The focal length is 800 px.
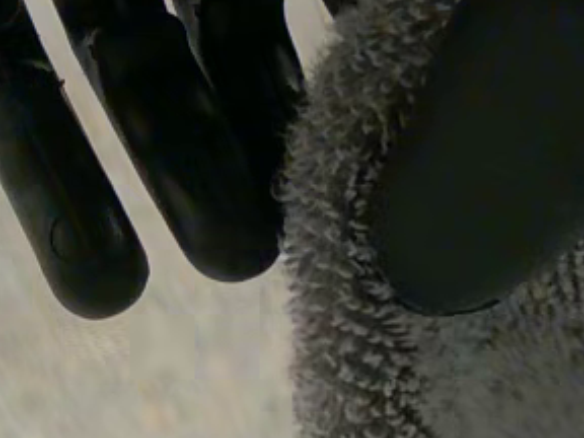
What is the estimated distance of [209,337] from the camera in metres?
0.746

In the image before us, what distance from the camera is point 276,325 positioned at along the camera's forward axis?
2.481ft

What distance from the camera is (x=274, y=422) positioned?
0.753m

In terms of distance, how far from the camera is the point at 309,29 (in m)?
0.756

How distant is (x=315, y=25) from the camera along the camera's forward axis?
757 mm

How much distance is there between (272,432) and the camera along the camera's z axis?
2.472ft

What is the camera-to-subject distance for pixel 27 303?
0.726m
